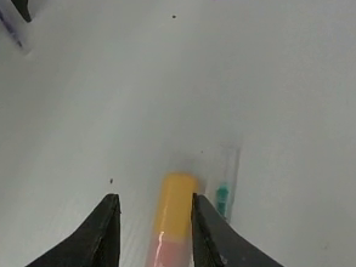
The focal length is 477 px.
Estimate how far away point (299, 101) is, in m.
0.338
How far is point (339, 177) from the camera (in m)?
0.319
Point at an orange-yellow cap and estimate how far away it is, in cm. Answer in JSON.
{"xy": [176, 200], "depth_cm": 31.5}
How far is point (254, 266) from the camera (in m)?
0.091
